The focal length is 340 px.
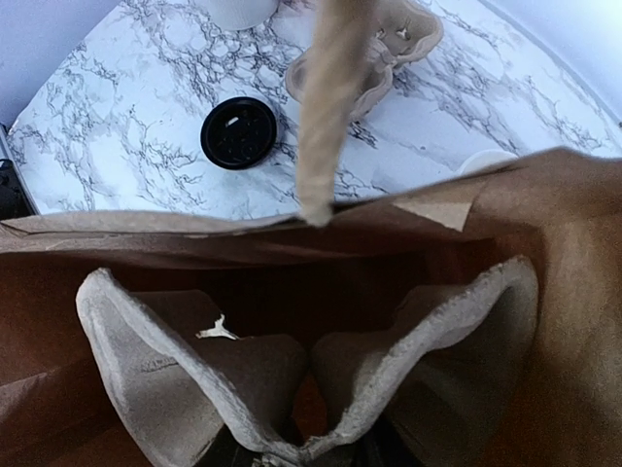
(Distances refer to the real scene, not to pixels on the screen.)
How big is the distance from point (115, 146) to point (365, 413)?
1.543 feet

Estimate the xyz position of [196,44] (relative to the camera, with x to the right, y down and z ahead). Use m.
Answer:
(-0.155, -0.271, 0.421)

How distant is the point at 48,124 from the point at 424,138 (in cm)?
58.6

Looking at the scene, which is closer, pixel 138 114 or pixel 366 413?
pixel 366 413

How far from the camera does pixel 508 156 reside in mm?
351

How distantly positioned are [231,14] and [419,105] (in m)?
0.277

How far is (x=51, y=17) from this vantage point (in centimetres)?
40.0

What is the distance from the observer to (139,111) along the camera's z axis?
41.4 cm

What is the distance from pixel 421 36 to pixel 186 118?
320 mm

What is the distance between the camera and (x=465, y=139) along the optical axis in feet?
1.181

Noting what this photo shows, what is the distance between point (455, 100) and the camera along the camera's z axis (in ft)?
1.208

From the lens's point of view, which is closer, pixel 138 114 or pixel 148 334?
pixel 148 334

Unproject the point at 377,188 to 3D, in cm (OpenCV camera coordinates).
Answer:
(8.2, -4.7, 36.3)

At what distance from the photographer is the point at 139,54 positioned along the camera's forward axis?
432mm

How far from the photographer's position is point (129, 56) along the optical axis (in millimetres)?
435

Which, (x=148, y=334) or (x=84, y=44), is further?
(x=84, y=44)

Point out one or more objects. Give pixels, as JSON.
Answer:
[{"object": "carrier", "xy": [195, 390]}]

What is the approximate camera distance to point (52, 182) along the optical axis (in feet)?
1.367
